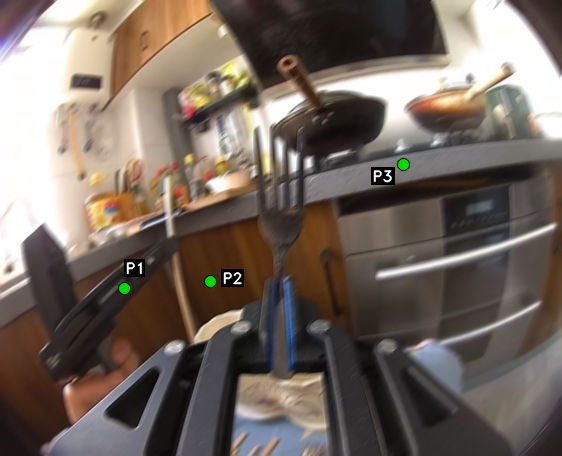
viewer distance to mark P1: 12 cm
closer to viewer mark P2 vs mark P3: mark P3
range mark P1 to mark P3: 38 cm
